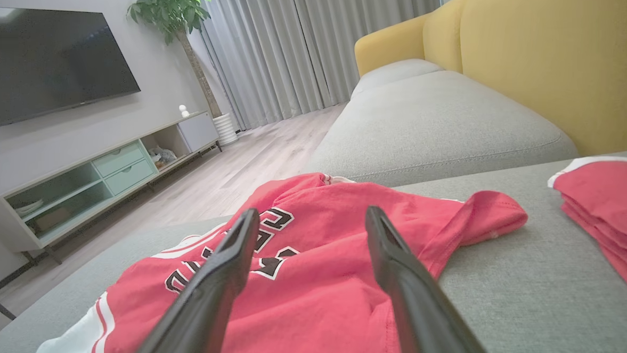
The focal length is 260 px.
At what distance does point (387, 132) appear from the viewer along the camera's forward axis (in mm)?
641

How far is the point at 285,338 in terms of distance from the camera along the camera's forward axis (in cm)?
17.5

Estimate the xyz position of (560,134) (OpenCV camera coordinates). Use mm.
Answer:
(443, -76, 469)

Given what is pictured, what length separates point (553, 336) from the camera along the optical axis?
14.4 centimetres

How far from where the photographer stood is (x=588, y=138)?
1.568 ft

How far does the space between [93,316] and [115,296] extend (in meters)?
0.031

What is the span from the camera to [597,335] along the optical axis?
0.137 metres

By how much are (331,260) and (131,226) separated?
1.939 meters

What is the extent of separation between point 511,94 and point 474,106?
256mm

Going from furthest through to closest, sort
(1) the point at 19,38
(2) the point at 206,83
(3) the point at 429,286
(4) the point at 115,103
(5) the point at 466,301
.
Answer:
1. (2) the point at 206,83
2. (4) the point at 115,103
3. (1) the point at 19,38
4. (5) the point at 466,301
5. (3) the point at 429,286

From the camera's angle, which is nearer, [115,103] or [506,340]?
[506,340]

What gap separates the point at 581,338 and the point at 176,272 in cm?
31.7

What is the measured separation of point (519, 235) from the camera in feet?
0.726

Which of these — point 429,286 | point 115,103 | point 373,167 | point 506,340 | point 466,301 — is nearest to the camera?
point 429,286

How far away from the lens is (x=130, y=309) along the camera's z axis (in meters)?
0.254

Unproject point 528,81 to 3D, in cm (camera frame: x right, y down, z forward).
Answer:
(54.5, -24.1, 67.6)

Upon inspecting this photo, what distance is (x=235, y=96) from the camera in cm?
384.3

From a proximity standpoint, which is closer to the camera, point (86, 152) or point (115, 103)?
point (86, 152)

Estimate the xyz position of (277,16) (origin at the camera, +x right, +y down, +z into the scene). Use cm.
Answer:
(-44.4, -195.4, 331.9)

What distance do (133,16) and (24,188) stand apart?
205.3 centimetres

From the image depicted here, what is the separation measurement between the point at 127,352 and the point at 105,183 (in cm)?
209.8

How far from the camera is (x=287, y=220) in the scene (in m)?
0.260

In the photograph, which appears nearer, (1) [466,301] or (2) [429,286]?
(2) [429,286]
